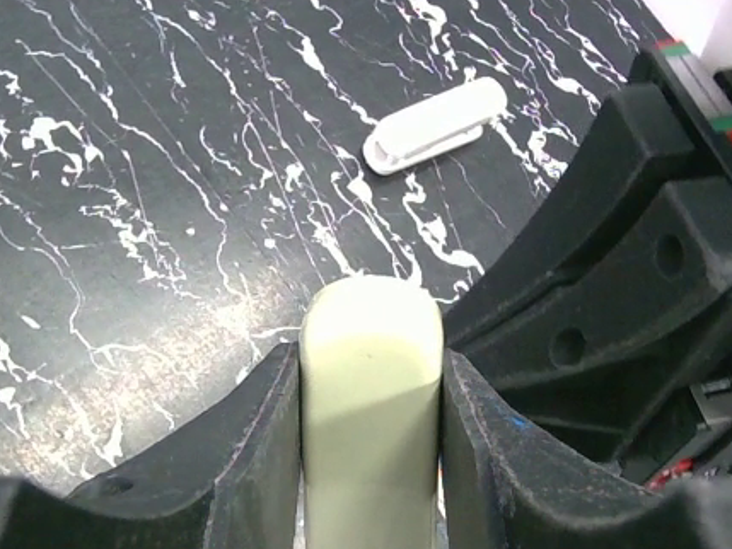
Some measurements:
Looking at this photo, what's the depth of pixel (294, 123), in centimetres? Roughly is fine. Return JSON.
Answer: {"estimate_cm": 46}
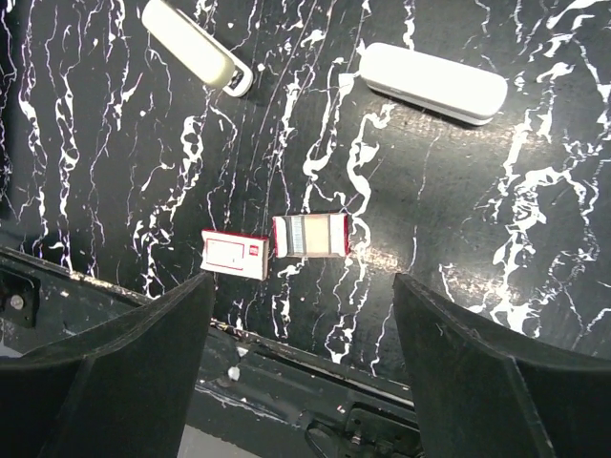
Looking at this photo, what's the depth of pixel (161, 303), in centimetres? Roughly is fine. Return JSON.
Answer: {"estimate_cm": 11}
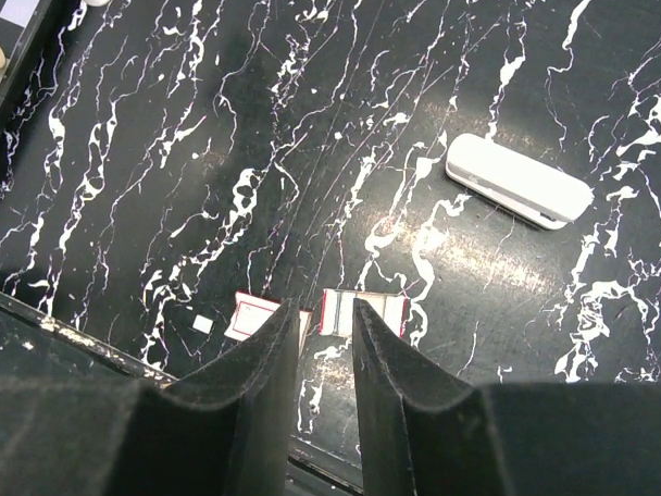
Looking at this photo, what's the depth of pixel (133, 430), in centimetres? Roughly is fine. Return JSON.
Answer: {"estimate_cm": 3}
